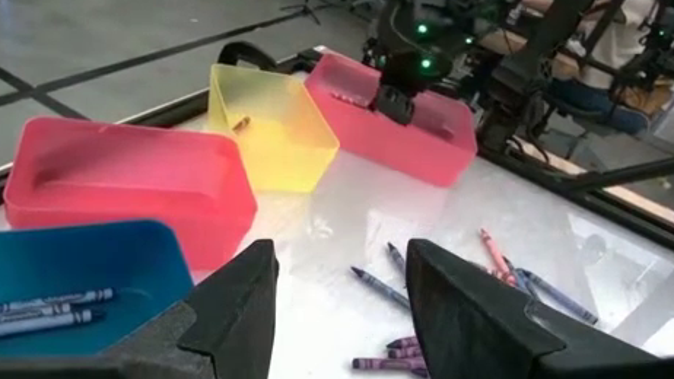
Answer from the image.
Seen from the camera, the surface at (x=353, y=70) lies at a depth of 78.5 centimetres.
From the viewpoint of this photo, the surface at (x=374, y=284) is 46.6 centimetres away.
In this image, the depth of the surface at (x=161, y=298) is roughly 34.3 centimetres.
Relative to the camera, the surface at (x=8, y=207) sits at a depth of 30.2 centimetres.
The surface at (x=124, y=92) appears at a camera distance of 184.7 centimetres.
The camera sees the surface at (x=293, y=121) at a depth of 62.2 centimetres.
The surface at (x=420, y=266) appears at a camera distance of 9.6 centimetres.
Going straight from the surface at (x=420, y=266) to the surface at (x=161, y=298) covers 29.5 centimetres.
